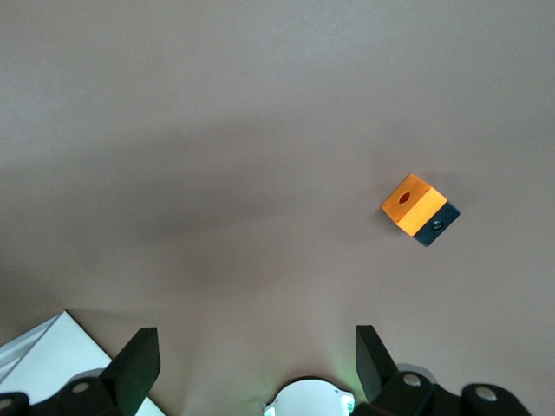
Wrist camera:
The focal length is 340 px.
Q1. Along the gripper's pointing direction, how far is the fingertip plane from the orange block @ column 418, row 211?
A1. 30.8 cm

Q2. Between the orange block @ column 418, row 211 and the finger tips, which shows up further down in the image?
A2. The finger tips

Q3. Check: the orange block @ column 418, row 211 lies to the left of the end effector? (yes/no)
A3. No

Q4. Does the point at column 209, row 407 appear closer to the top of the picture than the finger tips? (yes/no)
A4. No

